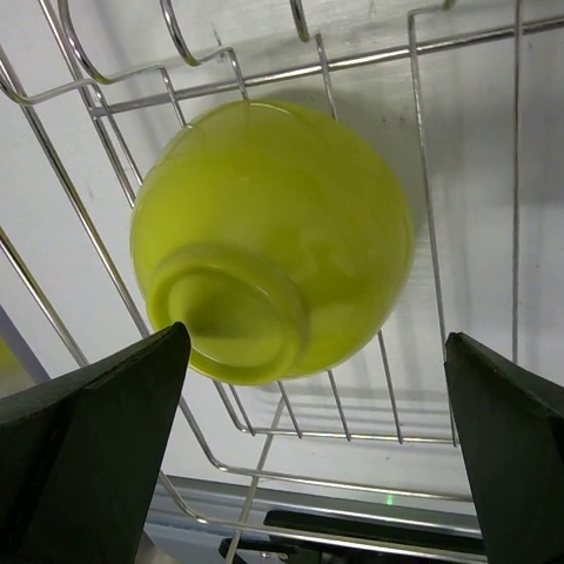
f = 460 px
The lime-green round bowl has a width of 100 mm.
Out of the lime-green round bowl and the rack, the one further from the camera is the rack.
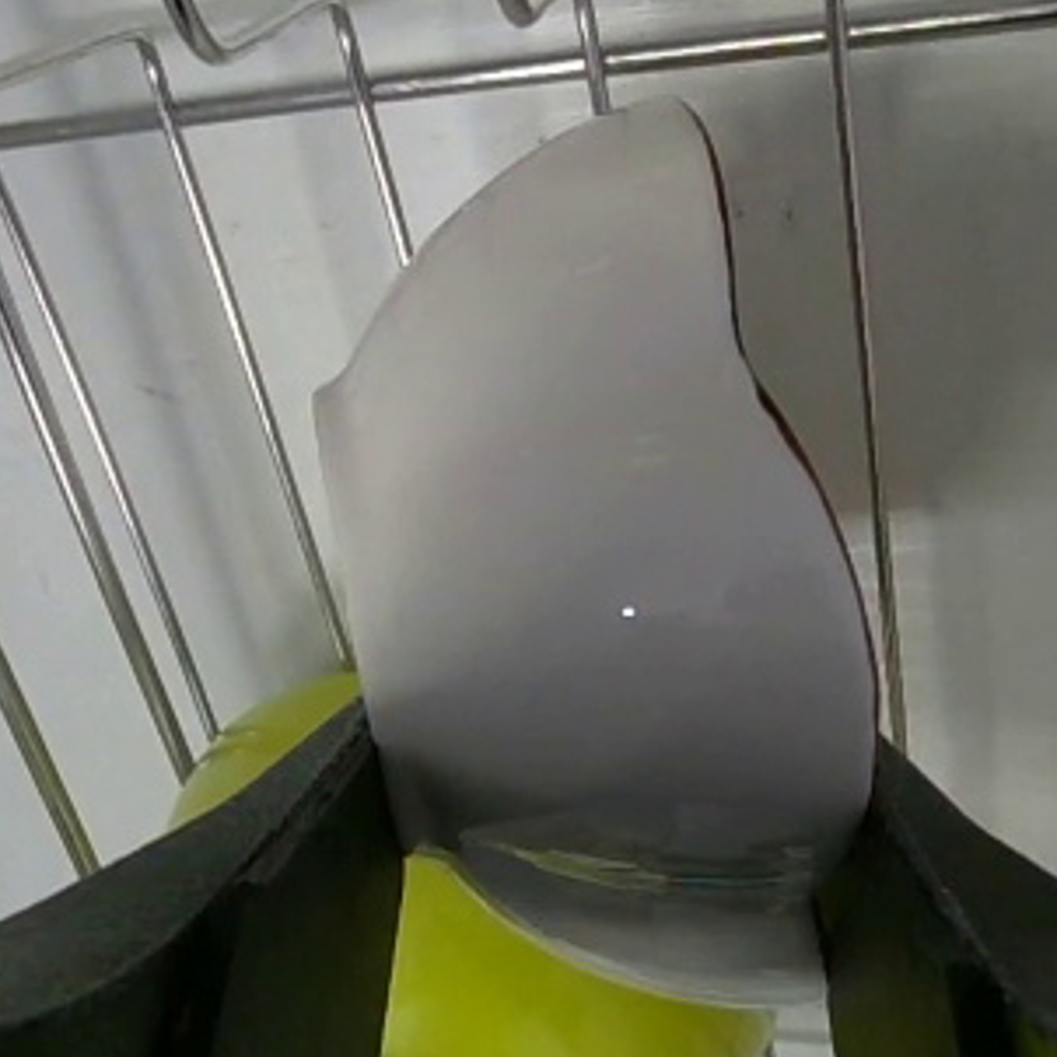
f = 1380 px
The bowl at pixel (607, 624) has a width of 45 mm.
